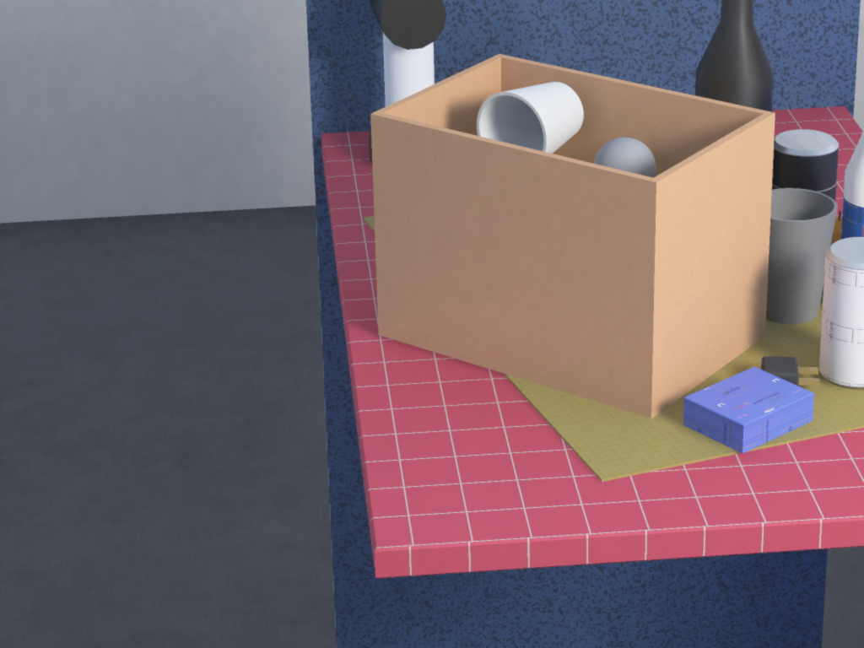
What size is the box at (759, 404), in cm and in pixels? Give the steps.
Physical span ≈ 9.8 cm
Endpoints: (698, 431), (800, 387)
Apparent span = √((800 - 698)² + (431 - 387)²) = 111 px
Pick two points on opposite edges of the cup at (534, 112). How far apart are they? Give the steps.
Physical span ≈ 9.4 cm
Endpoints: (485, 101), (581, 124)
Apparent span = √((581 - 485)² + (124 - 101)²) = 99 px
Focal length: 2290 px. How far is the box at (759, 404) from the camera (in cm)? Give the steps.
Distance from the camera = focal length × physical span / apparent span = 2290 × 9.8 / 111 = 202.2 cm
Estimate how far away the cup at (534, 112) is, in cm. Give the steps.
Distance from the camera = focal length × physical span / apparent span = 2290 × 9.4 / 99 = 217.4 cm
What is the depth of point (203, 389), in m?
3.830
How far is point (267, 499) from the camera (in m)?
3.489
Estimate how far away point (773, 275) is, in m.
2.126
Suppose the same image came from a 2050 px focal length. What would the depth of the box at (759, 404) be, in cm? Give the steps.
Distance from the camera = focal length × physical span / apparent span = 2050 × 9.8 / 111 = 181.0 cm
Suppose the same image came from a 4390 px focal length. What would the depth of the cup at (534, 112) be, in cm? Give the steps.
Distance from the camera = focal length × physical span / apparent span = 4390 × 9.4 / 99 = 416.8 cm
